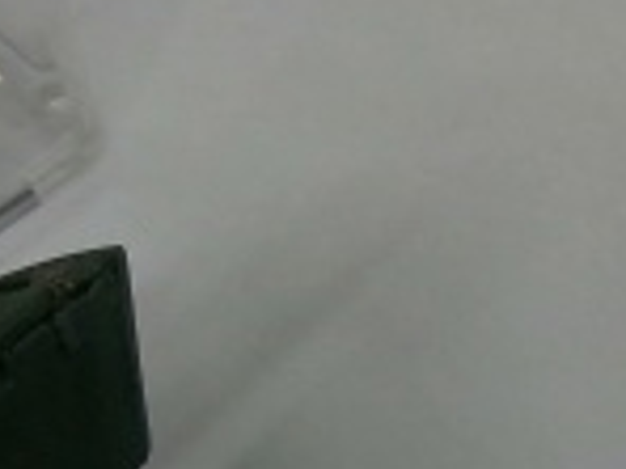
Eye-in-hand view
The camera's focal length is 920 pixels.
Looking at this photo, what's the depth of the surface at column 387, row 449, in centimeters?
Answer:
11.9 cm
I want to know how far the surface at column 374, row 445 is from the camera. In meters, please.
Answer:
0.119 m
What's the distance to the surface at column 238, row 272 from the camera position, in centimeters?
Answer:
13.3 cm
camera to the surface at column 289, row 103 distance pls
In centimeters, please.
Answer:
14.9 cm
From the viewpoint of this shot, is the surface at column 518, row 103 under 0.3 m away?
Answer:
yep
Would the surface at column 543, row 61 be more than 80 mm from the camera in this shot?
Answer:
yep
